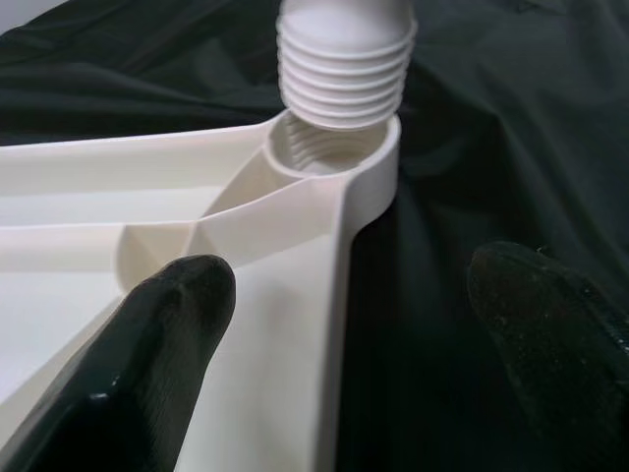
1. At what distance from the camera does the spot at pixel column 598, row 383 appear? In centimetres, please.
6.1 centimetres
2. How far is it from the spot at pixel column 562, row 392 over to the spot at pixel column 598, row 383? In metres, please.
0.009 metres
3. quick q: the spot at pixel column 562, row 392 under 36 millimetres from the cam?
nope
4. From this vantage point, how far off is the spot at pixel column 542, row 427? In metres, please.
0.073 metres
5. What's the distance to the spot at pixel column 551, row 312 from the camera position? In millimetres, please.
73 millimetres
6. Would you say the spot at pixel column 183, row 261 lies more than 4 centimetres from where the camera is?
yep
